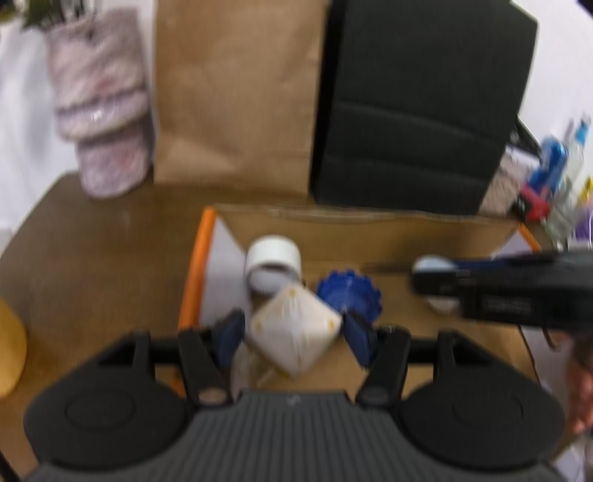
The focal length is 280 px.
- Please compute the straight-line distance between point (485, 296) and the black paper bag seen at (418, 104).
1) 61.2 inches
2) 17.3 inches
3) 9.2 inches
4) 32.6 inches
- 3
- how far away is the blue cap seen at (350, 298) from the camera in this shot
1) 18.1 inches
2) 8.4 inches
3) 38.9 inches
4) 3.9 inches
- 2
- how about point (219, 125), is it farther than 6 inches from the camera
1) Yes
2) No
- 1
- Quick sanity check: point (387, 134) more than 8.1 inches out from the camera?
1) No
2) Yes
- 2
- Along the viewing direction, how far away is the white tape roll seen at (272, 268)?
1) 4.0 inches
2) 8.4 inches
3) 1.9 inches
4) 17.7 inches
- 2
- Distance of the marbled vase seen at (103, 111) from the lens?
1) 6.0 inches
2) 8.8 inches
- 2
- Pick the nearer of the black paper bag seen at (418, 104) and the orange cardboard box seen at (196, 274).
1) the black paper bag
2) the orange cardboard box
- 2
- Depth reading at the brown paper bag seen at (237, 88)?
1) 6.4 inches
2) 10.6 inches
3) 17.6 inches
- 2
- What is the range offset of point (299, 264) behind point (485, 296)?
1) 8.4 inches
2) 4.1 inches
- 2
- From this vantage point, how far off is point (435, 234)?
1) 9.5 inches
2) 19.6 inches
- 1
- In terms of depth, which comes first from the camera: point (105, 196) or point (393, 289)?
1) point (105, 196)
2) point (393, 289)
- 2
